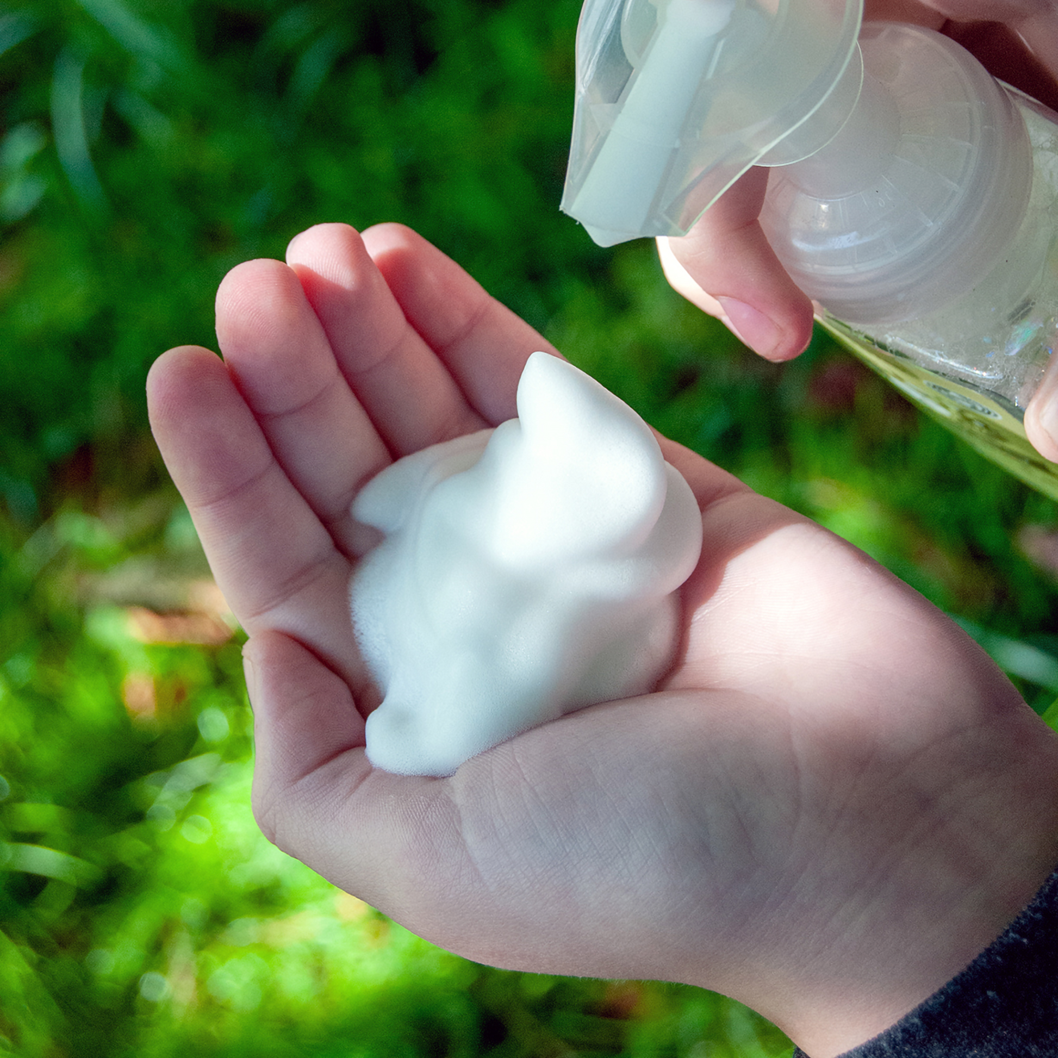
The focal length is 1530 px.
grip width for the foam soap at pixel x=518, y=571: 5.4 centimetres
